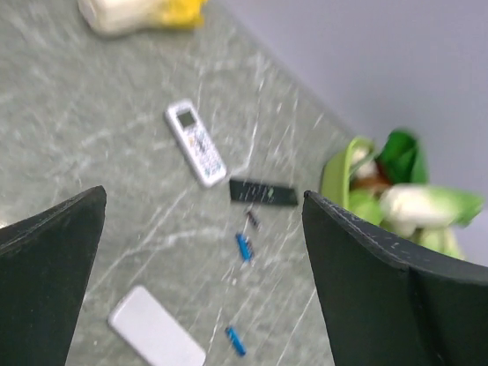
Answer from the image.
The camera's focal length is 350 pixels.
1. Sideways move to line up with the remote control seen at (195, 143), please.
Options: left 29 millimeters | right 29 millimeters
left 29 millimeters
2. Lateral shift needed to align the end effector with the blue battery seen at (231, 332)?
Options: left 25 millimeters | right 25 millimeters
right 25 millimeters
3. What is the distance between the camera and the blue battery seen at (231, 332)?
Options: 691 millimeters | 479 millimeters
479 millimeters
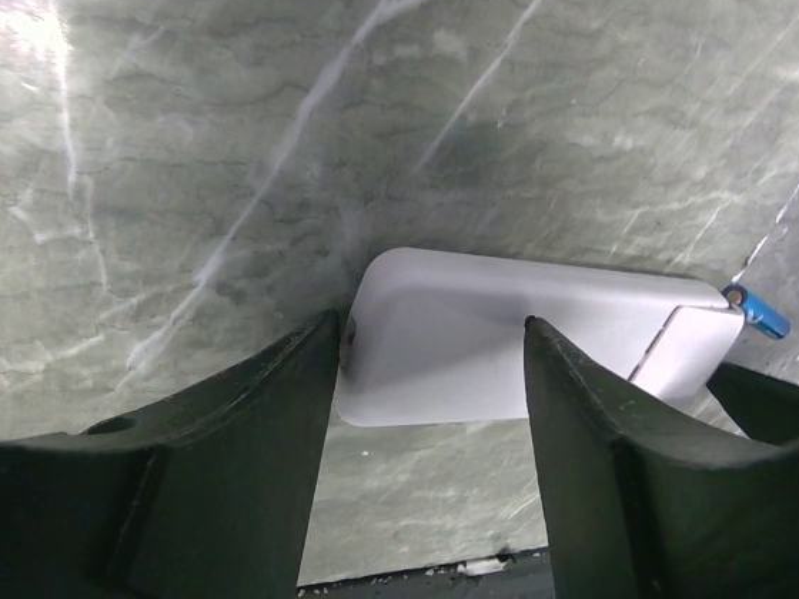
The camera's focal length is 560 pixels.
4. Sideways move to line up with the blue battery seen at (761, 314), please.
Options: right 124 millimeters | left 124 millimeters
right 124 millimeters
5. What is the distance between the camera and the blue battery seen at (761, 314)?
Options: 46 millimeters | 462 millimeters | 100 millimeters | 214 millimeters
214 millimeters
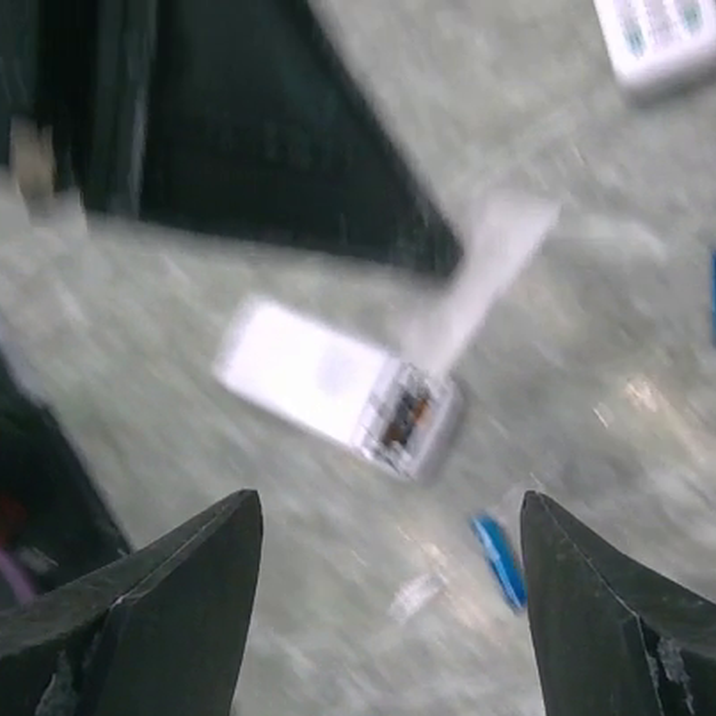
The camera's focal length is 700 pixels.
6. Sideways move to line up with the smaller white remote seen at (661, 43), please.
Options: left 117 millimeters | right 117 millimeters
right 117 millimeters
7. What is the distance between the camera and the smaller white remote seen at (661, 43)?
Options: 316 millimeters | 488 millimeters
316 millimeters
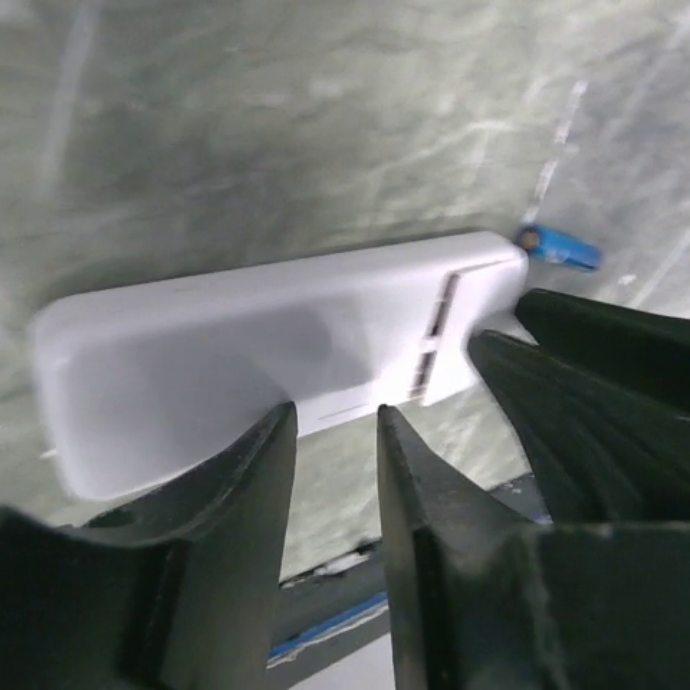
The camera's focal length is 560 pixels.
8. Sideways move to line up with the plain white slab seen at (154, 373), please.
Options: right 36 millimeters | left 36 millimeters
left 36 millimeters
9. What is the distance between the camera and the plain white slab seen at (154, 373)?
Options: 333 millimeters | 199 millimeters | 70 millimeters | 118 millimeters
118 millimeters
